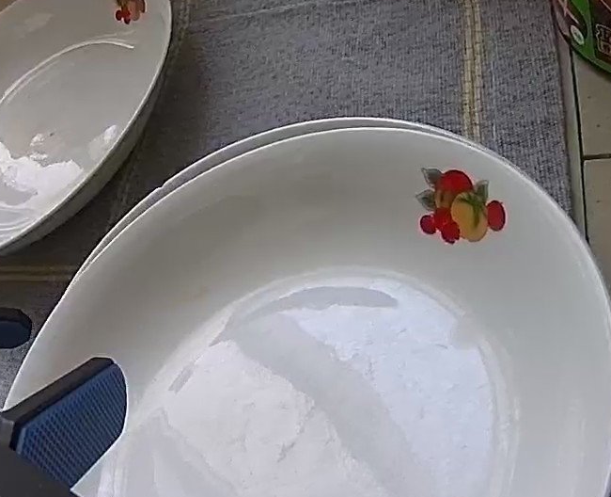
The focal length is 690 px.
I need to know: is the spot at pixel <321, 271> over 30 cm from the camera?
Nope.

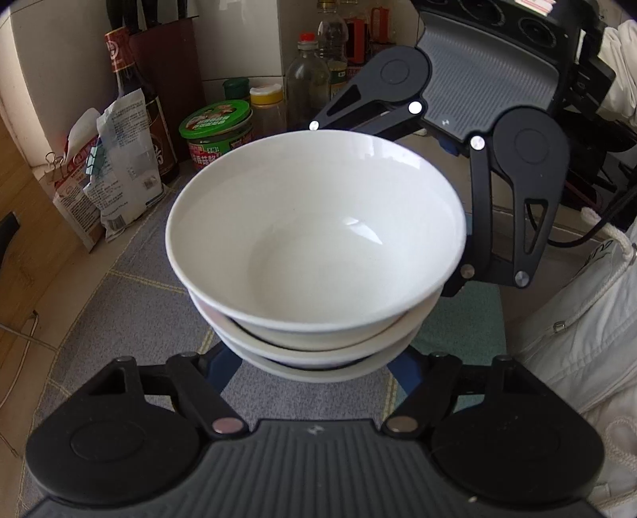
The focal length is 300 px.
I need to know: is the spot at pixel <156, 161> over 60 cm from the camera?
Nope.

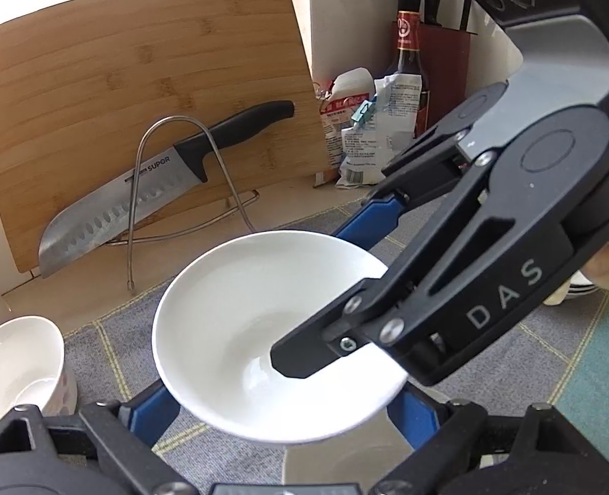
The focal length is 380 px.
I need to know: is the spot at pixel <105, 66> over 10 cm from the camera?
Yep.

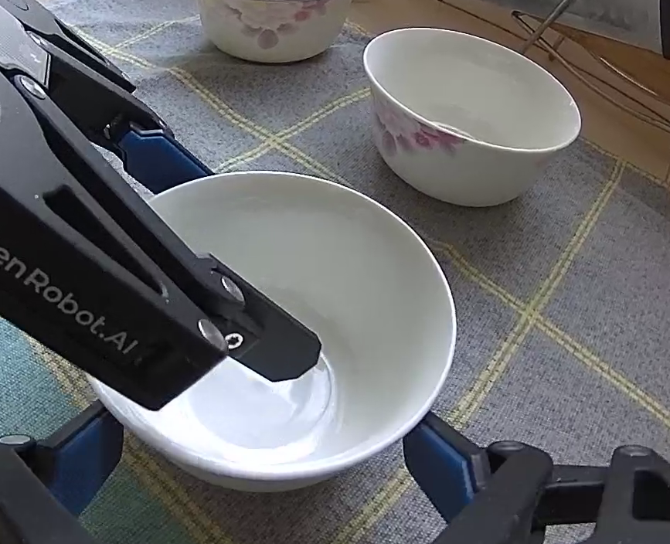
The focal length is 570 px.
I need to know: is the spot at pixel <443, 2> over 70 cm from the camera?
Nope.

